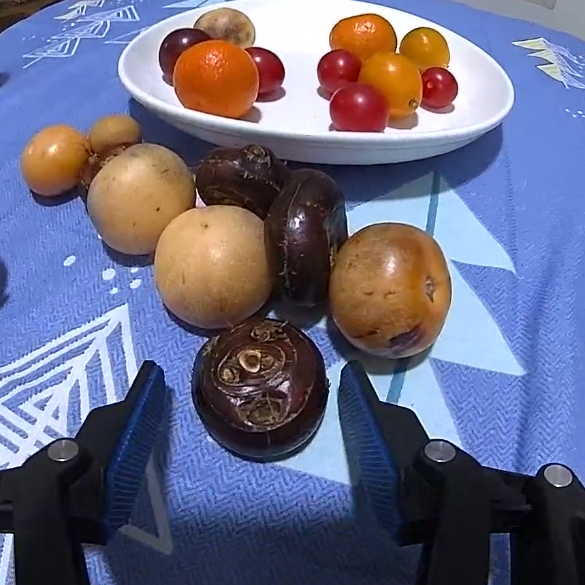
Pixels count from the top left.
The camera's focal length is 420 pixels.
the brown mangosteen located at <260, 389> how wide
Answer in millimetres.
38 millimetres
I need the actual distance from the bench located at <490, 243> to the brown mangosteen located at <260, 389>, not the on-screen one. Answer in millimetres.
130 millimetres
